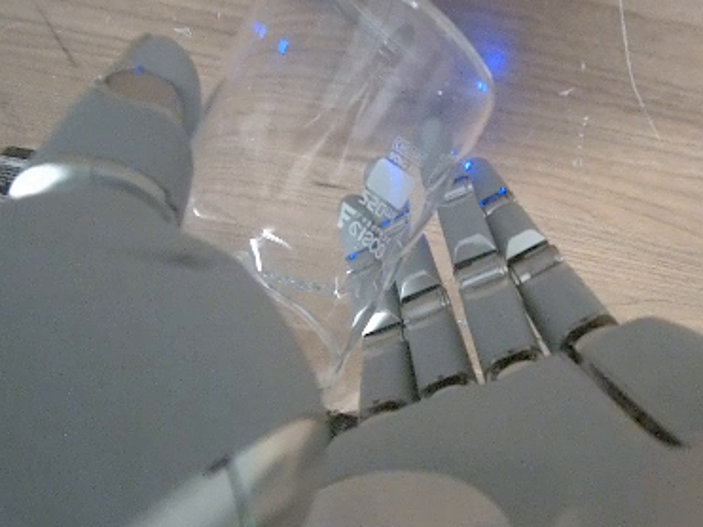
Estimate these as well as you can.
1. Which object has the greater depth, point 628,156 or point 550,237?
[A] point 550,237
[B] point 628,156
[A]
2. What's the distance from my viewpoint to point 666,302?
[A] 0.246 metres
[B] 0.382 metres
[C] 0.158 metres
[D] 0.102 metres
[A]
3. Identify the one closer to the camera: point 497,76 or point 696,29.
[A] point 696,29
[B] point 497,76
[A]
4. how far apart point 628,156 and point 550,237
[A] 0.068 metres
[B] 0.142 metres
[A]
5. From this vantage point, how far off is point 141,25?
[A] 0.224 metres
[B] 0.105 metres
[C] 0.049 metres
[A]
